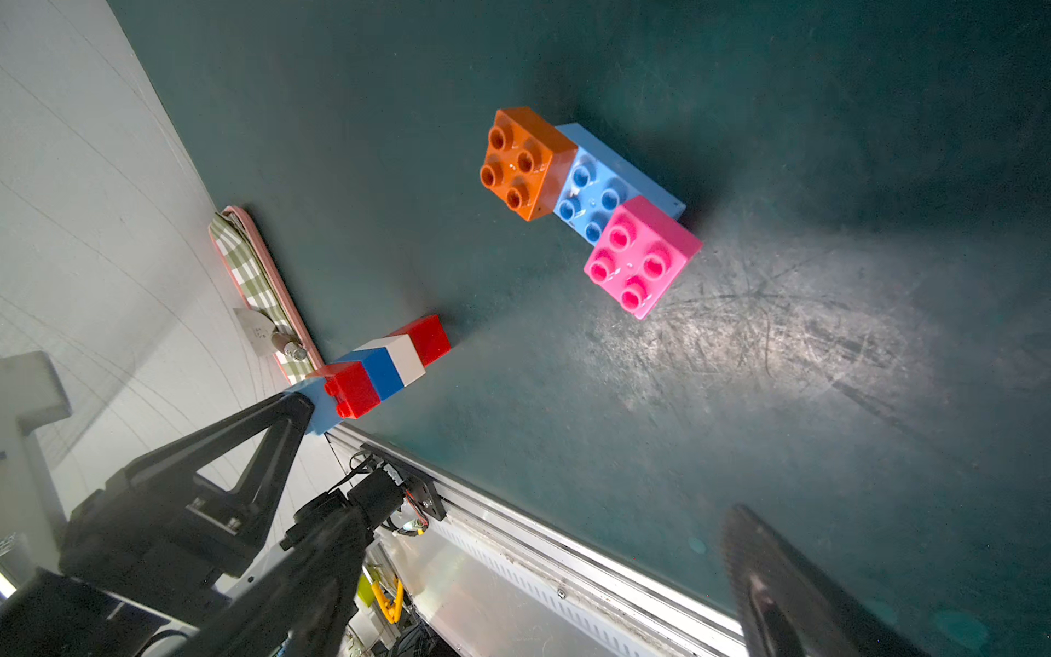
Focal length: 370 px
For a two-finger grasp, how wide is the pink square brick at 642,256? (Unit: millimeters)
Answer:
31 mm
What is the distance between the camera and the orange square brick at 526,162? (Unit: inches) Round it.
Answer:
6 in
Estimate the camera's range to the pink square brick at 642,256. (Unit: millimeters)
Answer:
139 mm
